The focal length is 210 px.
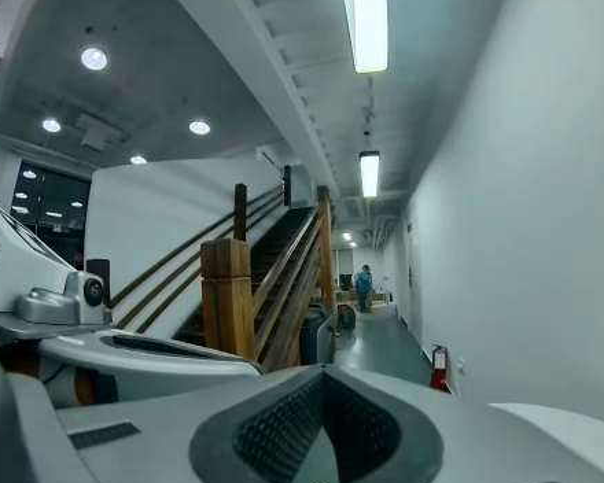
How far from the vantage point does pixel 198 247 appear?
269.6 centimetres

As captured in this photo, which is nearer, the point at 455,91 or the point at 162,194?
the point at 455,91

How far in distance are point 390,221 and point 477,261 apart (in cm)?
380.0

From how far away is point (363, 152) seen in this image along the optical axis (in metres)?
2.018

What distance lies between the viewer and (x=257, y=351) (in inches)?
39.32

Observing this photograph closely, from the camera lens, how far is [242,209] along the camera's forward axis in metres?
3.637

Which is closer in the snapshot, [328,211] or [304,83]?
[304,83]

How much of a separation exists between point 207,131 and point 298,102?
5003mm

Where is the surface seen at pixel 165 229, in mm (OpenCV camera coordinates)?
(-1584, -164, 2246)

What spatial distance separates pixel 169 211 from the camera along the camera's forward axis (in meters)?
2.330

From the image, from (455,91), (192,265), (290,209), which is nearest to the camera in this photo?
(455,91)

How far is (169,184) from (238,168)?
5.554 feet

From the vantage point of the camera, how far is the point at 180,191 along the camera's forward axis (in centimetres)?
251.5

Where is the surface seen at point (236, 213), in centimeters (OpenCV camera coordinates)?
(-112.7, -49.5, 358.9)

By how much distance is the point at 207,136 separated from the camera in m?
5.668

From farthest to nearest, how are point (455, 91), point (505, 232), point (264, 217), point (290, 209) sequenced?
point (290, 209) → point (264, 217) → point (455, 91) → point (505, 232)

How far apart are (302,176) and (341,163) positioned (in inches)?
139.87

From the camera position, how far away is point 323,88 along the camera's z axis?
1.556 meters

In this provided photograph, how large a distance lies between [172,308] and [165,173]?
5.167 feet

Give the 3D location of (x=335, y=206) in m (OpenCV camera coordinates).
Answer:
(0.651, -0.698, 4.071)

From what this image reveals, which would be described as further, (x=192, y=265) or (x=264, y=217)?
(x=264, y=217)

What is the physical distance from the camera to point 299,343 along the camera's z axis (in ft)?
6.664

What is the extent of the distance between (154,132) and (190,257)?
416.0 cm
